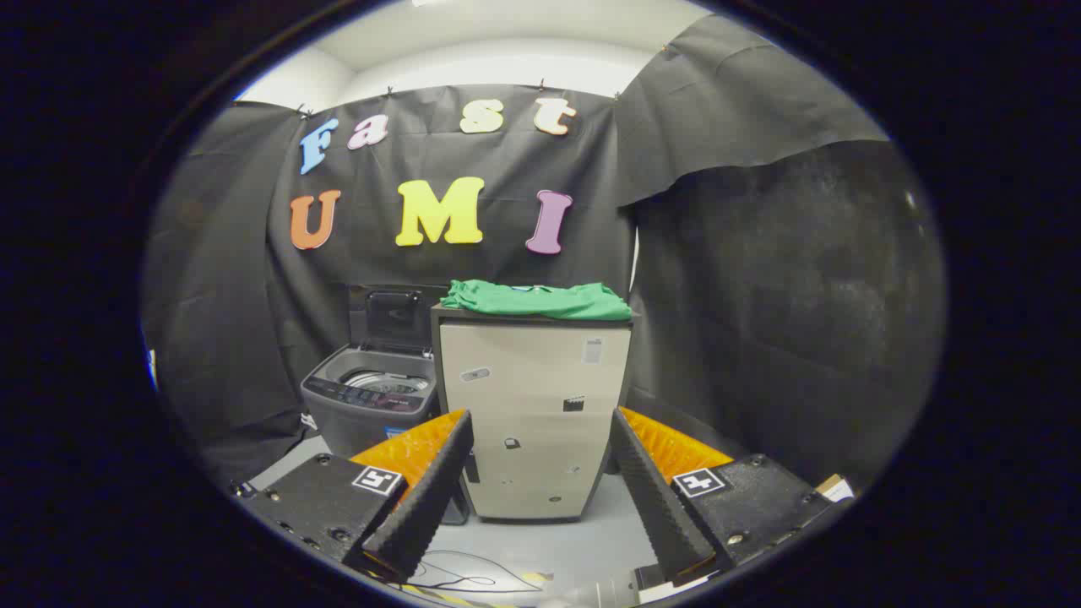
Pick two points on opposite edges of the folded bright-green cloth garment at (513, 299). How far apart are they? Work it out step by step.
Real size ~ 34.7 cm
Opposite edges: (443, 297), (626, 303)
Apparent size = sqrt((626 - 443)**2 + (303 - 297)**2) = 183 px
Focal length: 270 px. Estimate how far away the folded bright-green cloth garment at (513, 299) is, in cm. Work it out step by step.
Distance from the camera = focal length * real size / apparent size = 270 * 34.7 / 183 = 51.2 cm
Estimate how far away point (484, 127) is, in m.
0.878
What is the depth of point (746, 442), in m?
0.475
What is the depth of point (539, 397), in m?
0.481
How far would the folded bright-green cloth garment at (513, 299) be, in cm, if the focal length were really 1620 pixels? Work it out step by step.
Distance from the camera = focal length * real size / apparent size = 1620 * 34.7 / 183 = 307.2 cm
